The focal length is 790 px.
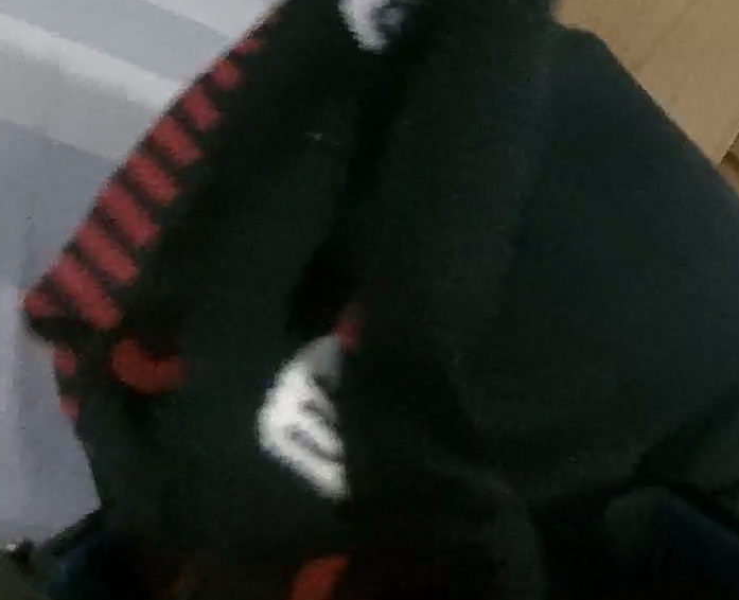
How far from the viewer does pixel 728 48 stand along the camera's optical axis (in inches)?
19.24

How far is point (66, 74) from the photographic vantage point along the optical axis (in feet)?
0.775

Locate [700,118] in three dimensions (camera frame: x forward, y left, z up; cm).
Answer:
(51.8, -23.4, 13.0)

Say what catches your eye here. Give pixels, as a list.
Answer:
- black garment (559, 218)

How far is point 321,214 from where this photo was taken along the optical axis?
0.305 feet

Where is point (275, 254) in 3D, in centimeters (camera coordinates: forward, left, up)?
(9.3, 1.1, 0.5)

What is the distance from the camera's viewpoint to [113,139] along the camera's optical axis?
0.229 m

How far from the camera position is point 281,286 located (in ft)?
0.301

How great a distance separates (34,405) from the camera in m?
0.155

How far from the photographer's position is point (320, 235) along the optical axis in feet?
0.304

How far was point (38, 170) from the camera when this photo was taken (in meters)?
0.202
